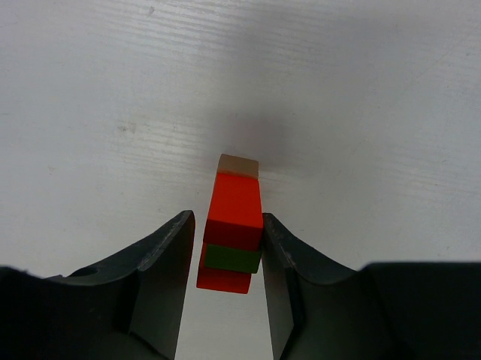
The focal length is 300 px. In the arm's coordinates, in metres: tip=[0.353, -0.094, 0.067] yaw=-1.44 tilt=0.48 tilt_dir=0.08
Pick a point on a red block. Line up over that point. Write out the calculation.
Red block: at (234, 224)
Going straight down, the gripper lands at: (226, 217)
Offset right in the picture ≈ 0.004 m
Offset up in the picture ≈ 0.011 m (measured parallel to the ground, though from here the point appears below the landing spot)
Picture right, in the arm's axes = (cos(yaw), sin(yaw)) = (cos(-1.44), sin(-1.44)) = (0.130, -0.991)
Picture up, in the arm's axes = (-sin(yaw), cos(yaw)) = (0.991, 0.130)
Move = offset right * picture right + offset up * picture up = 0.004 * (0.130, -0.991) + 0.011 * (0.991, 0.130) = (0.011, -0.003) m
New position = tip + move = (0.353, -0.094) + (0.011, -0.003) = (0.364, -0.097) m
Length of the move = sqrt(0.011^2 + (-0.003)^2) = 0.011 m
Lined up before the move (within 0.02 m)? 0.011 < 0.02, so yes
